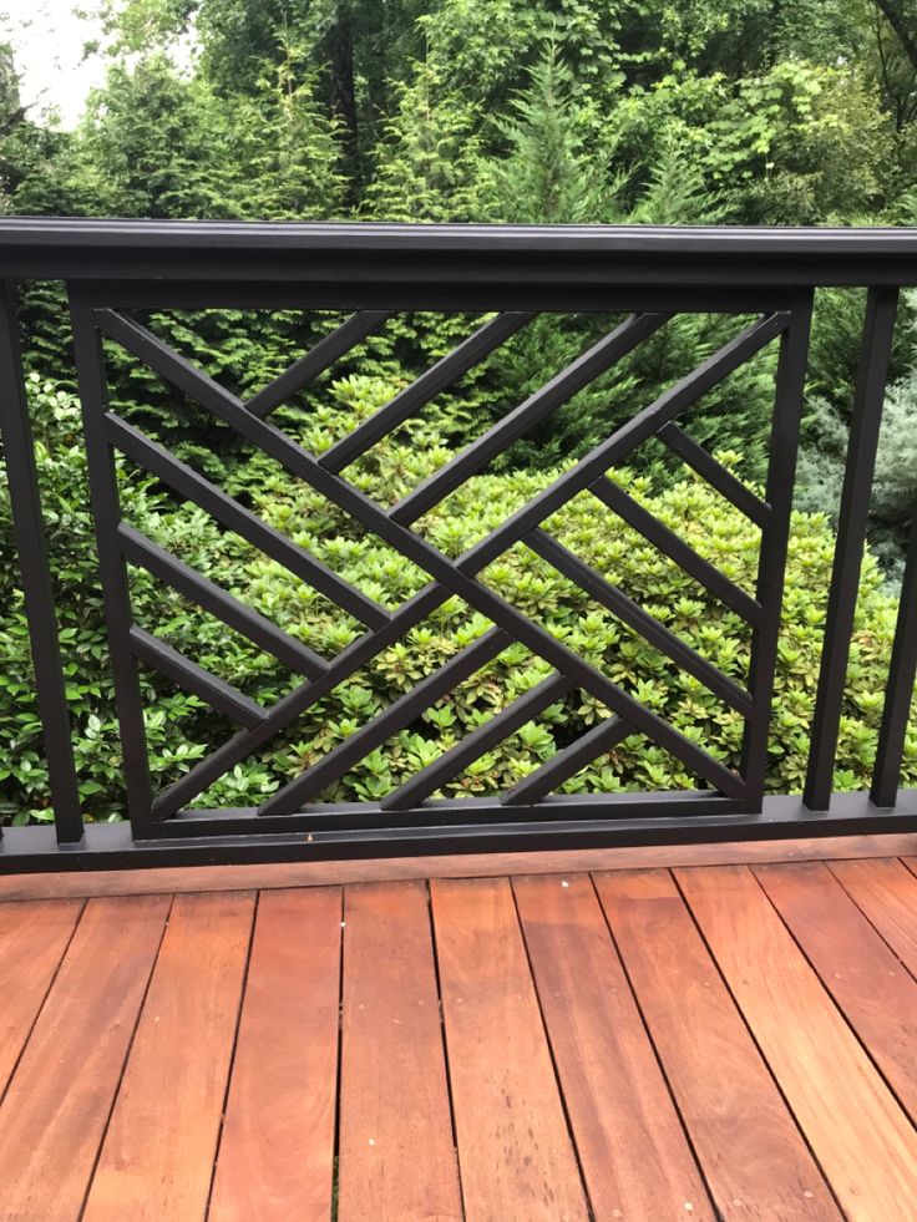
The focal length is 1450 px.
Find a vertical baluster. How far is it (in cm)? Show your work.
Location: (110, 562)
Endpoints: (76, 289), (143, 831)
Size in pixels = sqrt((143 - 76)^2 + (831 - 289)^2) = 546 px
Physical size: about 77.4 cm
Distance = focal length * physical size / size in pixels = 1450 * 77.4 / 546 = 205.5 cm
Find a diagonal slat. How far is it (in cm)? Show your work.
Location: (471, 559)
Endpoints: (97, 315), (740, 779)
Size in pixels = sqrt((740 - 97)^2 + (779 - 315)^2) = 793 px
Physical size: about 112.9 cm
Distance = focal length * physical size / size in pixels = 1450 * 112.9 / 793 = 206.4 cm
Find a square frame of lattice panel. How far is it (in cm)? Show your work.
Location: (444, 572)
Endpoints: (100, 562), (783, 547)
Size in pixels = sqrt((783 - 100)^2 + (562 - 547)^2) = 683 px
Physical size: about 98.2 cm
Distance = focal length * physical size / size in pixels = 1450 * 98.2 / 683 = 208.5 cm
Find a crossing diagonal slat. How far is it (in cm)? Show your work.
Location: (317, 360)
Endpoints: (251, 411), (386, 310)
Size in pixels = sqrt((386 - 251)^2 + (411 - 310)^2) = 169 px
Physical size: about 23.0 cm
Distance = focal length * physical size / size in pixels = 1450 * 23.0 / 169 = 197.3 cm
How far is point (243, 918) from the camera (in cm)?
207.9
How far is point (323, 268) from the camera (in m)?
1.924
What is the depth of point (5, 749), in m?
2.580
